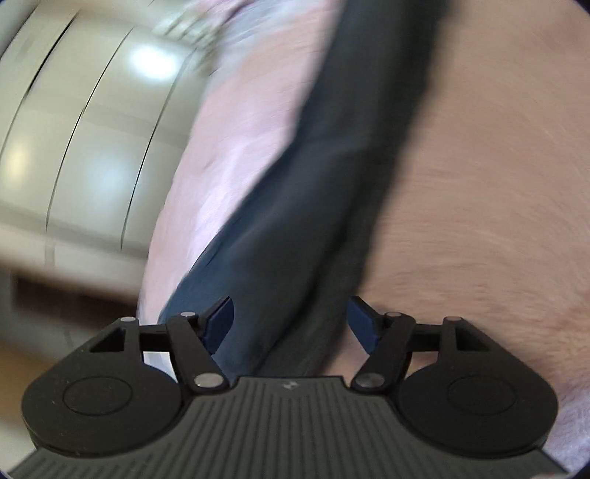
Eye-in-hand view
**I'm trying to figure out how much farther back the spot at column 270, row 12 is than the spot at column 514, row 254. Any idea?
[A] 51.2 centimetres
[B] 23.0 centimetres
[C] 34.3 centimetres**
[A] 51.2 centimetres

**Distance, the spot at column 514, row 254 to the spot at column 270, row 12?
[A] 18.8 centimetres
[B] 86.0 centimetres
[C] 184.2 centimetres
[D] 40.2 centimetres**
[B] 86.0 centimetres

**Compute the depth of the spot at column 257, row 32 in camera coordinates.
[A] 139.9 centimetres
[B] 63.7 centimetres
[C] 675.1 centimetres
[D] 307.4 centimetres**
[B] 63.7 centimetres

**What is the depth separation between the spot at column 245, row 415 and the spot at column 260, row 165, the farther of the two?
[A] 126.7 centimetres
[B] 64.0 centimetres
[C] 32.3 centimetres**
[C] 32.3 centimetres

**Work out how far the spot at column 151, row 220 is from the camera's viewpoint.
[A] 317.7 centimetres
[B] 181.3 centimetres**
[B] 181.3 centimetres

**Where along the depth axis is the spot at column 255, row 151, counting from the camera?
[A] 72.0 centimetres
[B] 40.2 centimetres**
[B] 40.2 centimetres

**How far is it from the spot at column 260, row 165 over to the spot at column 255, row 151?
[A] 4.4 centimetres
[B] 2.8 centimetres**
[A] 4.4 centimetres

